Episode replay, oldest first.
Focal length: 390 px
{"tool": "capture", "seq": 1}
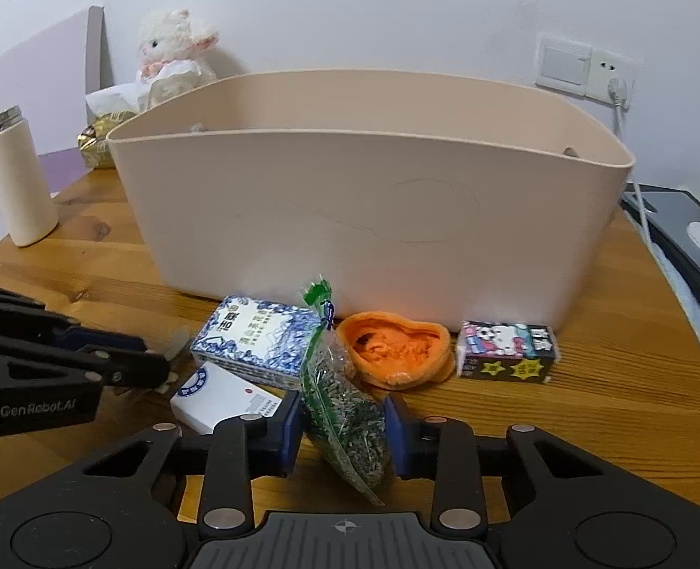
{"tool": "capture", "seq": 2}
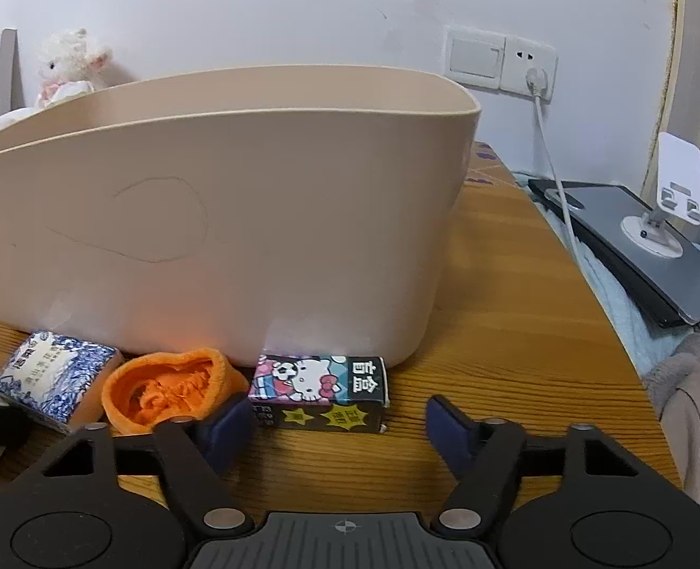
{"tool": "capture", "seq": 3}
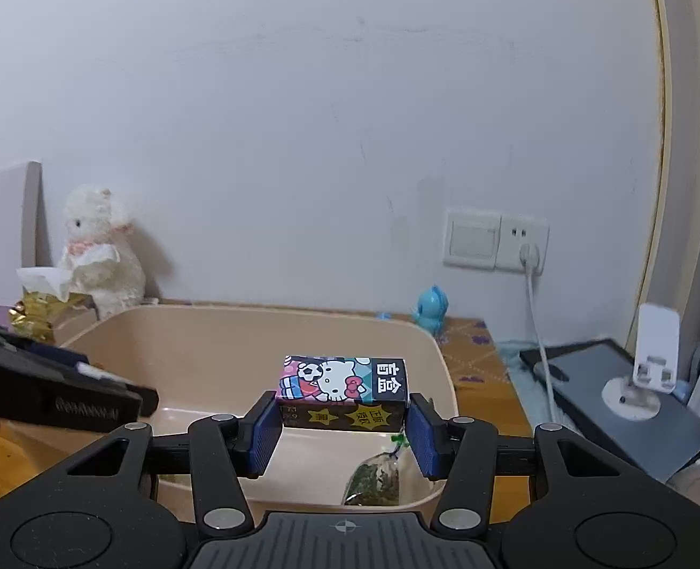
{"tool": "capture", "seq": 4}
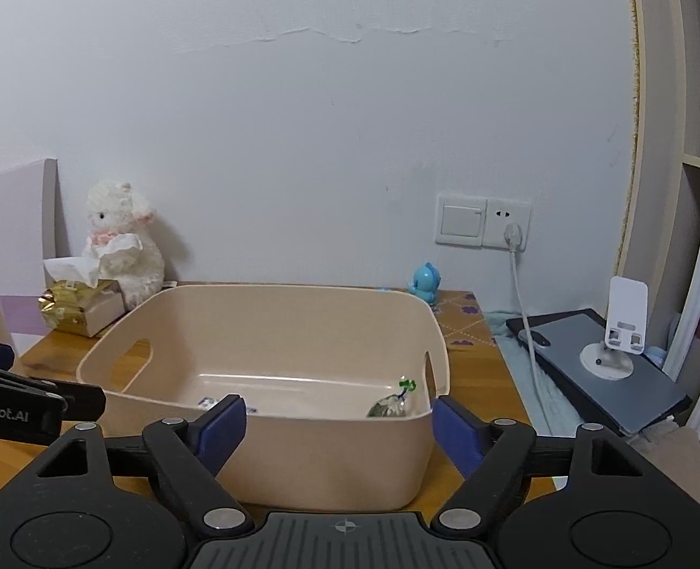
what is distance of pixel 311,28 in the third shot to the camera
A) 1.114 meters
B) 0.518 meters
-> B
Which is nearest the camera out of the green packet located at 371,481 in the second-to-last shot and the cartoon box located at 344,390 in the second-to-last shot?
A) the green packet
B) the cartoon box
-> B
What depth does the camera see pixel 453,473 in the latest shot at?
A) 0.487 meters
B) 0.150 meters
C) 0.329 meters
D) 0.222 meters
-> C
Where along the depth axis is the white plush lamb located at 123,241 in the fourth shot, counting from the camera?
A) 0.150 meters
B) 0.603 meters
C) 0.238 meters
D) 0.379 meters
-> B
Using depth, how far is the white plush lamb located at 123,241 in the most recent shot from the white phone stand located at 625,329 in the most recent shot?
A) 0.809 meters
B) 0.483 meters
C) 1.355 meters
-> A
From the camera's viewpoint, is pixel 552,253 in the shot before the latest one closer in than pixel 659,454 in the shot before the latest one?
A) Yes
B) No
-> B
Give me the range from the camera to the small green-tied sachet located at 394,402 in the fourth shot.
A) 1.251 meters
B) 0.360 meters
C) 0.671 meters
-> B
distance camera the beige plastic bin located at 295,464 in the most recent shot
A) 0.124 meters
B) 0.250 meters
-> B
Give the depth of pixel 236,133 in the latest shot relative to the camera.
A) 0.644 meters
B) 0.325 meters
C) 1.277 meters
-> A
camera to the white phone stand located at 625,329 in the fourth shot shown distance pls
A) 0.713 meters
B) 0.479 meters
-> B
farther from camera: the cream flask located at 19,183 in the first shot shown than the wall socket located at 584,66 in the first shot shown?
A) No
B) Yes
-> A
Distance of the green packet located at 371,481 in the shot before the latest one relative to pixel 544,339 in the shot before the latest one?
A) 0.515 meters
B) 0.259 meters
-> A
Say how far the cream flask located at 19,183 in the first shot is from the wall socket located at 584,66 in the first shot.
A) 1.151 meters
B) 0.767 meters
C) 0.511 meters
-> B
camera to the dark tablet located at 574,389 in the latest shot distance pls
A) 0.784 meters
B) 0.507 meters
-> B
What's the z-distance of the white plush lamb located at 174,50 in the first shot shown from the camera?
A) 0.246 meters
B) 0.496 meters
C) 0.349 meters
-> B
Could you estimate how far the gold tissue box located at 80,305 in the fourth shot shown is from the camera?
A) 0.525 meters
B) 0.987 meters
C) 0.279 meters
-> A
